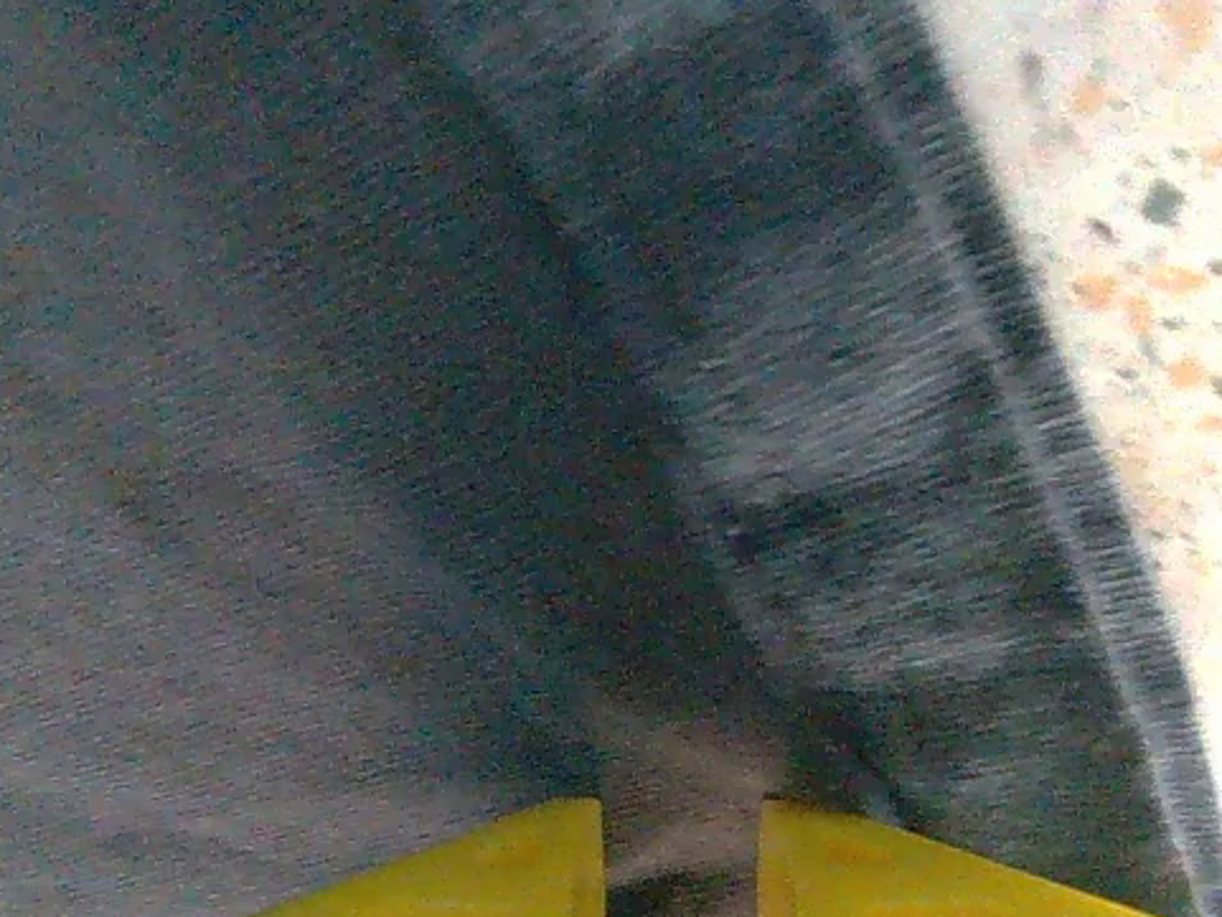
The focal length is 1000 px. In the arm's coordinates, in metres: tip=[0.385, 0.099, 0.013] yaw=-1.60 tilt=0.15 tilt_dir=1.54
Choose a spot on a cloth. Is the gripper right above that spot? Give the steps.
Cloth: pixel (456, 359)
Going straight down, the gripper lands at: (681, 846)
Offset right in the picture ≈ -0.016 m
Offset up in the picture ≈ 0.049 m
Picture right, in the arm's axes = (cos(yaw), sin(yaw)) = (cos(-1.60), sin(-1.60)) = (-0.029, -1.000)
Picture up, in the arm's axes = (-sin(yaw), cos(yaw)) = (1.000, -0.029)
Move = offset right × picture right + offset up × picture up = -0.016 × (-0.029, -1.000) + 0.049 × (1.000, -0.029) = (0.049, 0.015) m
Target = tip + move = (0.385, 0.099) + (0.049, 0.015) = (0.434, 0.114) m
Distance to move = √(0.049² + 0.015²) = 0.051 m
Lined up (within 0.02 m)? 0.051 ≥ 0.02, so no
